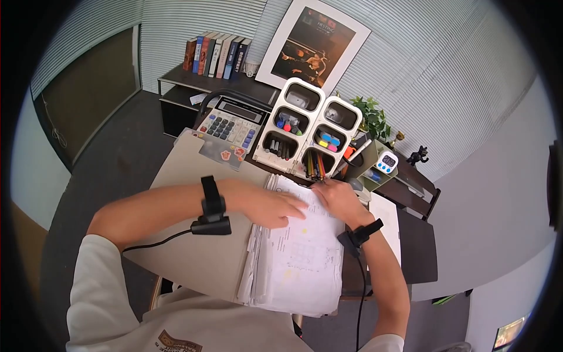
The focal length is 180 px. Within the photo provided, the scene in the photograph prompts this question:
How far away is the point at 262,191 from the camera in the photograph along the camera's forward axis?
31.0 centimetres

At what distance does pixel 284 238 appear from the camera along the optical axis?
0.378 meters

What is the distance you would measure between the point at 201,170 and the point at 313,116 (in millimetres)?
279

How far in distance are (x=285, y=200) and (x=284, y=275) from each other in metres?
0.155

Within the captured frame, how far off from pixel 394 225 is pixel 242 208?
2.186 feet

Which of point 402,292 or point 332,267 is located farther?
point 332,267

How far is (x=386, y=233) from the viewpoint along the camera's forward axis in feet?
2.070

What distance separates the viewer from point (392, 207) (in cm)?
69.3

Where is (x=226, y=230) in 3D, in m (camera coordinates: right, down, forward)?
(-0.100, 0.075, 0.285)

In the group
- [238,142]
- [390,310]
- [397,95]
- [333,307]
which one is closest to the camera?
[390,310]

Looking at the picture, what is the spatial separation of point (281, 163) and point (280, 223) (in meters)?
0.178

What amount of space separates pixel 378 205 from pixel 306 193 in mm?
426

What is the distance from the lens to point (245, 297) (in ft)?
0.911

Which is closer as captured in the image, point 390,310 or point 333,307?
point 390,310

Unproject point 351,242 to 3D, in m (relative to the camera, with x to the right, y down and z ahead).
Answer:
(0.150, 0.132, 0.384)

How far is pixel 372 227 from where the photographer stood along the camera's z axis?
351 mm

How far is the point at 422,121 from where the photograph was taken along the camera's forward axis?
1064 mm

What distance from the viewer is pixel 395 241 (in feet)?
2.026

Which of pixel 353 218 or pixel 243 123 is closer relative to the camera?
pixel 353 218

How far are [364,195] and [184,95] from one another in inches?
44.74

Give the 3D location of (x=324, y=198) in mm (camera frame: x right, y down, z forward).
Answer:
(87, 28, 407)

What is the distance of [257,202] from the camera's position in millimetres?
290

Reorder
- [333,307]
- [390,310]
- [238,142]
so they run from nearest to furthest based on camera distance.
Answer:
[390,310] → [333,307] → [238,142]
